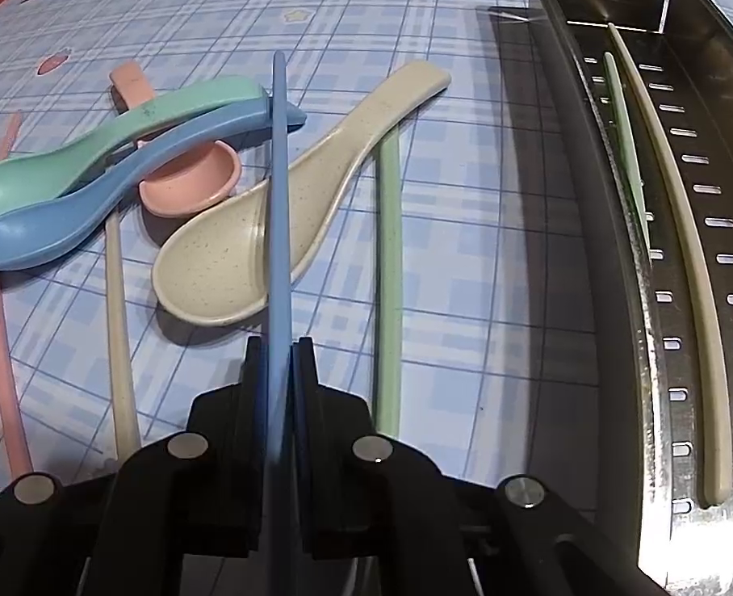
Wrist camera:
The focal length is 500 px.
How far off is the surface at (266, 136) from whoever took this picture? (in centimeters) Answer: Estimated at 18.8 centimeters.
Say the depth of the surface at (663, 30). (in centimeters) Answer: 20.8 centimeters or so.
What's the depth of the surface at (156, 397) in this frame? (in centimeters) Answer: The surface at (156, 397) sits about 13.5 centimeters away.
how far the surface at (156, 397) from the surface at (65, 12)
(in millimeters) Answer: That's roughly 368 millimeters.
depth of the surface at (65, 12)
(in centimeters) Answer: The depth is 30.8 centimeters.
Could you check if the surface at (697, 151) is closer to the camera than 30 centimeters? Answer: yes
